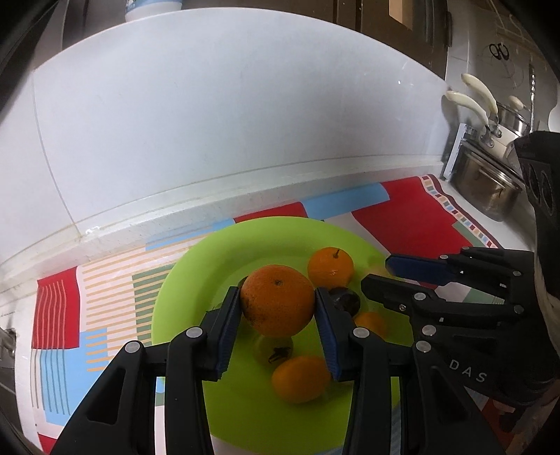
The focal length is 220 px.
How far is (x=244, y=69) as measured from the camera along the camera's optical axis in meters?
0.155

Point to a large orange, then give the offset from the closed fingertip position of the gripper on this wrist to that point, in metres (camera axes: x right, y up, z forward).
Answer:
(278, 304), offset (0.001, 0.003, -0.032)

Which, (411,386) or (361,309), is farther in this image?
(361,309)

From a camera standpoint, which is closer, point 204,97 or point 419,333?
point 419,333

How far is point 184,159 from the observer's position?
19.1cm

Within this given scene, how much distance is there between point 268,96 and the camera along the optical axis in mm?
184

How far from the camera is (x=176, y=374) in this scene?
0.171 feet

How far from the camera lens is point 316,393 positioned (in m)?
0.106

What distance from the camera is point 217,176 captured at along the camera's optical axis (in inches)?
8.74

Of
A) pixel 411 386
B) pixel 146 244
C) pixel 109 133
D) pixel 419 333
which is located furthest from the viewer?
pixel 146 244

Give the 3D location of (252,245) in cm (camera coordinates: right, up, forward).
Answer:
(-2.4, -0.8, 21.3)

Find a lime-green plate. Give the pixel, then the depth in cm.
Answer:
[196, 280], 17.7 cm

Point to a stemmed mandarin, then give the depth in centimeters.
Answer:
(331, 265), 17.0 centimeters

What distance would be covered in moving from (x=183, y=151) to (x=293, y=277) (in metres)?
0.165

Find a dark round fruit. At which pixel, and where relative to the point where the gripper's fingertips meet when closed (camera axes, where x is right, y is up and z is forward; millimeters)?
(345, 300), offset (51, -13, 22)

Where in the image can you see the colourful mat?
(59,298)

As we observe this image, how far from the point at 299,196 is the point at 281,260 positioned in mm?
98

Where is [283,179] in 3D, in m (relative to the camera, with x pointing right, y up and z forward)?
(0.007, 0.071, 0.253)

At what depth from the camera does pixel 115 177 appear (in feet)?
0.536

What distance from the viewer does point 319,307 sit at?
101 millimetres

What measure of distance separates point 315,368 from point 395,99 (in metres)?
0.358

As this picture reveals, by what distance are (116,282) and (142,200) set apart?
0.093 m
